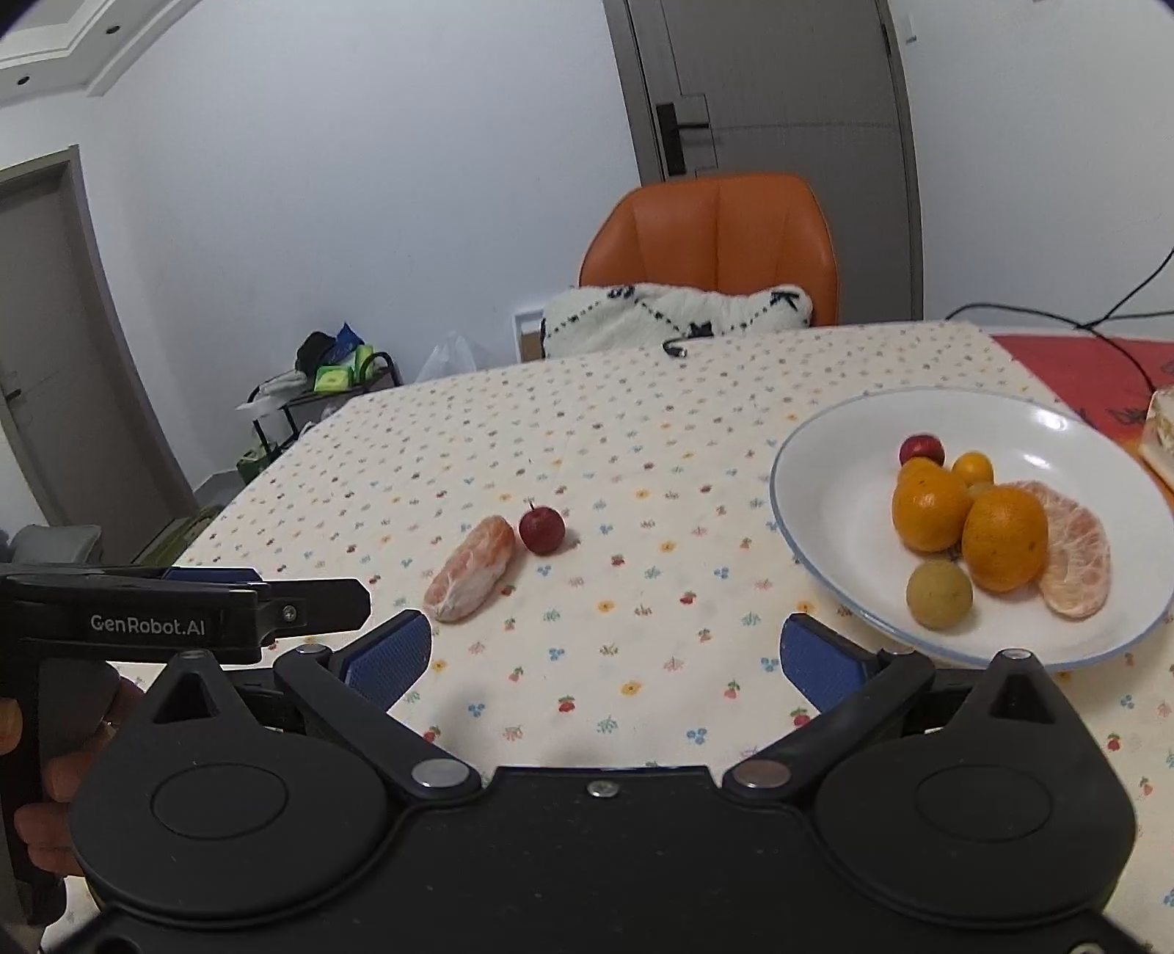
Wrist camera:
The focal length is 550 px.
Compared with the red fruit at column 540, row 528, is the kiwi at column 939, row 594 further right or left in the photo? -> right
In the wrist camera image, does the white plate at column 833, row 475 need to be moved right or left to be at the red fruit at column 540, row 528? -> left
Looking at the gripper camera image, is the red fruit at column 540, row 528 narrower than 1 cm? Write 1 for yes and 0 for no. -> 0
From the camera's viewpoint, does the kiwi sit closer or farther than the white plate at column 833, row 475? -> closer
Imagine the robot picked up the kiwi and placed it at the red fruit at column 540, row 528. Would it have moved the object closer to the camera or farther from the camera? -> farther
